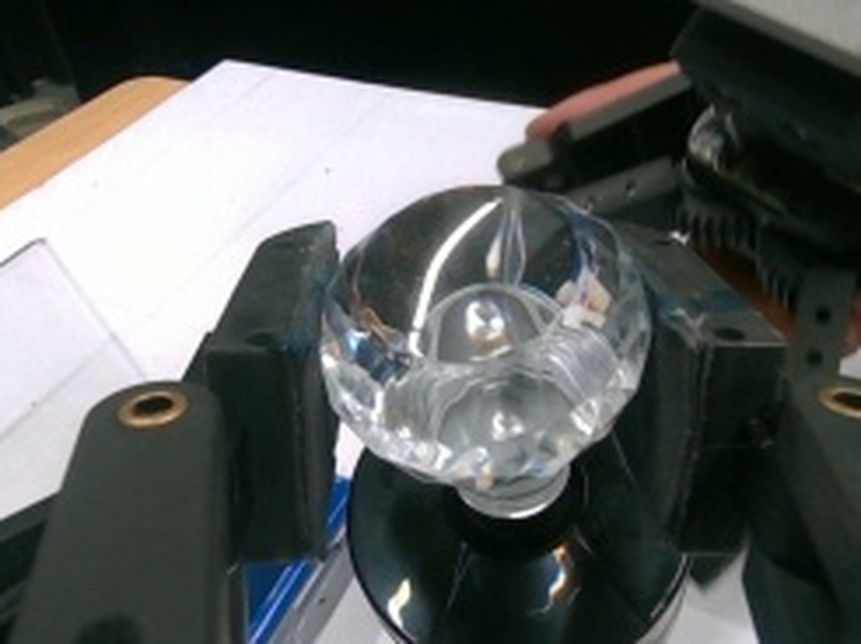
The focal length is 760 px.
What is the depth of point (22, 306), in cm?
25.1
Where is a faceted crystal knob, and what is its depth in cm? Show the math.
Pixel: (484, 309)
Edges: (345, 263), (622, 406)
Size in pixels = √((622 - 345)² + (406 - 263)²) = 312 px
Real size ≈ 3.9 cm
Depth = focal length · real size / size in pixels = 760 · 3.9 / 312 = 9.5 cm
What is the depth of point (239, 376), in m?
0.081
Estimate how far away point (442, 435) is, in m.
0.088
